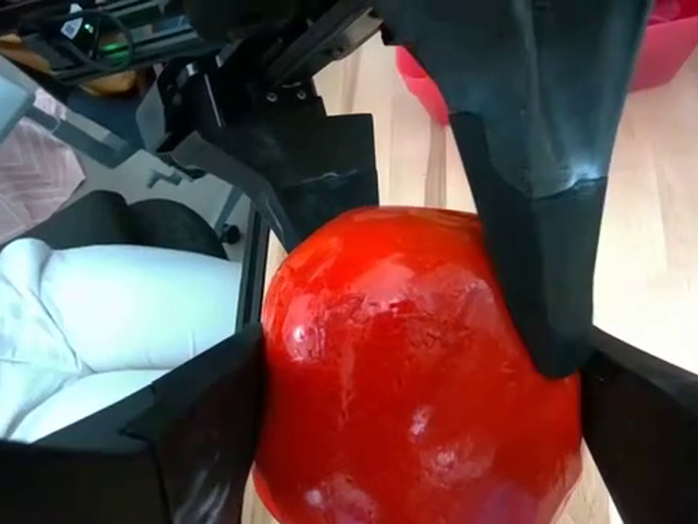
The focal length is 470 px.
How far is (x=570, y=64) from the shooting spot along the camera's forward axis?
0.066m

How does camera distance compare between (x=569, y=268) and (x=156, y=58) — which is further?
(x=156, y=58)

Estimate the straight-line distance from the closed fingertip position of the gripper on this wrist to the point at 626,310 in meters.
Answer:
0.222

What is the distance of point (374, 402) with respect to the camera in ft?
0.275

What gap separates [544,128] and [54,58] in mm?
571

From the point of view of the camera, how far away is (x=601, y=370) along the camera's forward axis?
8.5cm

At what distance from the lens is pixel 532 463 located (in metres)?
0.085

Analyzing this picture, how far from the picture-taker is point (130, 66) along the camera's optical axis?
0.511 meters

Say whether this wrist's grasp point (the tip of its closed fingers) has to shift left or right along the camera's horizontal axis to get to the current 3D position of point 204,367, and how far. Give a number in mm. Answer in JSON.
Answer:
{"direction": "left", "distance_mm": 41}

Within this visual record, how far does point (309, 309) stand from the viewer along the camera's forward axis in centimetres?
8.8

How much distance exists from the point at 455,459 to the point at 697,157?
298 millimetres

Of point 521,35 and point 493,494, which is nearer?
point 521,35

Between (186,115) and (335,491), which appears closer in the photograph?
(335,491)

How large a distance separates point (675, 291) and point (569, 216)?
0.247 meters

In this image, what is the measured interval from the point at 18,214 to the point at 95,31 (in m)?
1.102

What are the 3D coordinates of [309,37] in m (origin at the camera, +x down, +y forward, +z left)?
(-0.056, 0.117, 0.010)

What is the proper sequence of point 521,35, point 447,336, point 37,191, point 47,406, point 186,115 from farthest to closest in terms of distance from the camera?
point 37,191 → point 47,406 → point 186,115 → point 447,336 → point 521,35

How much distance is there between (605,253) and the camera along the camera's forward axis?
0.937 feet

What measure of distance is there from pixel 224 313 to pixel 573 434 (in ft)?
1.820

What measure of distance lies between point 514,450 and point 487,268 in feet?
0.109

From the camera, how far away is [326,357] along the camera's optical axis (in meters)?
0.085

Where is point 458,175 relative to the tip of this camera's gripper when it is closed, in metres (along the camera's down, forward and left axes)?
(-0.081, 0.229, -0.063)

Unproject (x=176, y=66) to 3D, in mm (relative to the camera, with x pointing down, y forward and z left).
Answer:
(-57, 141, 50)

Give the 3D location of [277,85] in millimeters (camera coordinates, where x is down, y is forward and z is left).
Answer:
(-50, 136, 20)

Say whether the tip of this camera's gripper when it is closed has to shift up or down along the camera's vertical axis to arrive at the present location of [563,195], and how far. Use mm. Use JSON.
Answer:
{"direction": "up", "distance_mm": 30}

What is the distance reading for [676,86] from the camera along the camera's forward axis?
0.299 metres

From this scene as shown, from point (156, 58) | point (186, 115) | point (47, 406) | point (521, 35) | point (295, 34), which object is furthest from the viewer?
point (47, 406)
